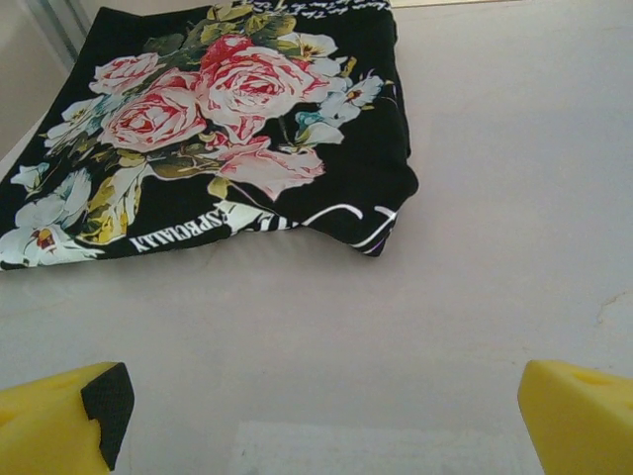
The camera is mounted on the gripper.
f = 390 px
the black shirt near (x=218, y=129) lateral side vs the fingertips:
Left.
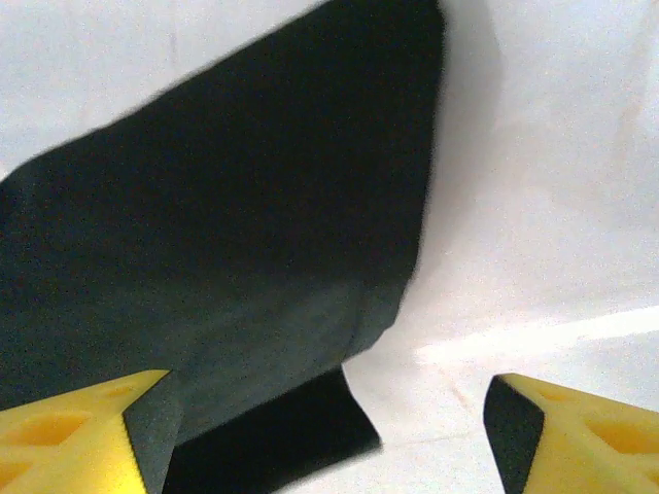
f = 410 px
the black cloth near (x=238, y=206) lateral side vs the fingertips:
Left.
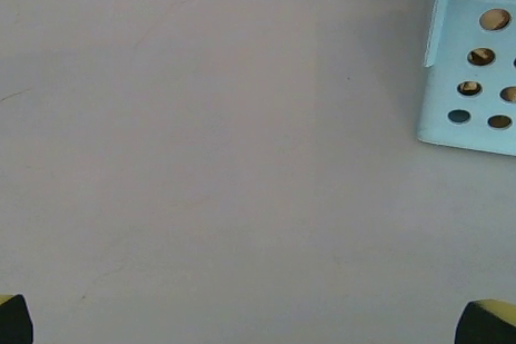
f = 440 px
the basket near (x=506, y=86) lateral side vs the fingertips:
Right.
